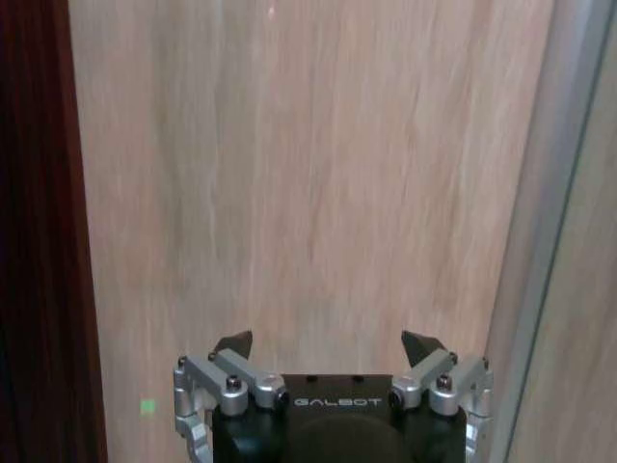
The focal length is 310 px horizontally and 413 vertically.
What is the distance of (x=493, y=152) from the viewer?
0.26m

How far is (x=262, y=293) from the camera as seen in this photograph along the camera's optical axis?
27.2 cm

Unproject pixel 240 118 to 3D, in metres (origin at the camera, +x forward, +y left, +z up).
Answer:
(0.243, 0.054, 0.070)

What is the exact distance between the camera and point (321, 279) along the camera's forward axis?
0.893 ft

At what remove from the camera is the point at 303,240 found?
26.5 centimetres

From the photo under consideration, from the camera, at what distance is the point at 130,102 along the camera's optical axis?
235mm

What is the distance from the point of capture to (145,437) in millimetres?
294

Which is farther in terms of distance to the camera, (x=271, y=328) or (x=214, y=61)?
(x=271, y=328)

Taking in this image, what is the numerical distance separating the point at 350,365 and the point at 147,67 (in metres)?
0.26

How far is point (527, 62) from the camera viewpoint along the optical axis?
24.3 cm

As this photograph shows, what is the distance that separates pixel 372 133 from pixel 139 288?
8.57 inches

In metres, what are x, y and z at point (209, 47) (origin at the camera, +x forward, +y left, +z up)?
(0.232, 0.075, 0.106)

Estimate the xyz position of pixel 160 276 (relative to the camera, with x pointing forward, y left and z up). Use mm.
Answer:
(261, 126, -25)

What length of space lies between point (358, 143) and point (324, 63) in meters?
0.05

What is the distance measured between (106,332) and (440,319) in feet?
0.98

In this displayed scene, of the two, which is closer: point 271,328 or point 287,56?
point 287,56

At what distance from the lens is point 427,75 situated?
0.24 meters

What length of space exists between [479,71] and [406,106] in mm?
60

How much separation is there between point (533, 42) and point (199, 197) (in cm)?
27.9

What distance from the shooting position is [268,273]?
0.27 m
